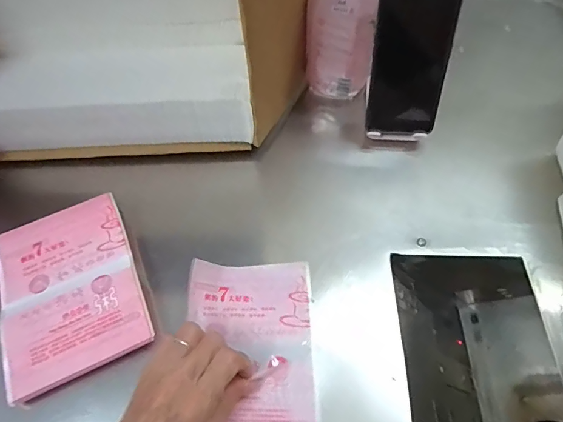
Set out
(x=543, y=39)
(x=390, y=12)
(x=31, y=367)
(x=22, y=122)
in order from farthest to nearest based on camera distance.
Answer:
1. (x=543, y=39)
2. (x=22, y=122)
3. (x=390, y=12)
4. (x=31, y=367)

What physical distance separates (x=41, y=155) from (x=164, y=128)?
0.519ft

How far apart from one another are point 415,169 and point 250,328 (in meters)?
0.263

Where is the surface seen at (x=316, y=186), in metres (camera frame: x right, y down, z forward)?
(0.044, -0.032, 0.492)

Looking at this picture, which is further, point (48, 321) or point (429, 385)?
point (429, 385)

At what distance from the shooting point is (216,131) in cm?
44.8

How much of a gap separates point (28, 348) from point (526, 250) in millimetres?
473

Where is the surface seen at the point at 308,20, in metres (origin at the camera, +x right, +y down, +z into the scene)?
(0.031, -0.220, 0.435)

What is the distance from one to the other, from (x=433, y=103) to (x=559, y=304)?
0.749 feet

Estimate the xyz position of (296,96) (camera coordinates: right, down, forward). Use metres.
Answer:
(0.021, -0.158, 0.524)

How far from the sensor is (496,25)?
1.894ft

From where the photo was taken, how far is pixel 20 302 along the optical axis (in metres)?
0.354

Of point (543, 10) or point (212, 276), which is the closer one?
point (212, 276)

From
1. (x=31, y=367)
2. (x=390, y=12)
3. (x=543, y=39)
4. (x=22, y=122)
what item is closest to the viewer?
(x=31, y=367)

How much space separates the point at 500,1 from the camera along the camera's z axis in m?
0.603

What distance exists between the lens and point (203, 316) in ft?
1.189

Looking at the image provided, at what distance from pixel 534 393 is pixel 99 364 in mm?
450

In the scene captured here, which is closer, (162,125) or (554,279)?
(554,279)

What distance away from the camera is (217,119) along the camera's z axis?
1.419 ft

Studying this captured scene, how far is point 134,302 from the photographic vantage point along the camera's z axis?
0.351m

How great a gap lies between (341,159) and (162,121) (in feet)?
0.725

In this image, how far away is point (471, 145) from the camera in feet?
1.522

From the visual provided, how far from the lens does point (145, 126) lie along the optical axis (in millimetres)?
439
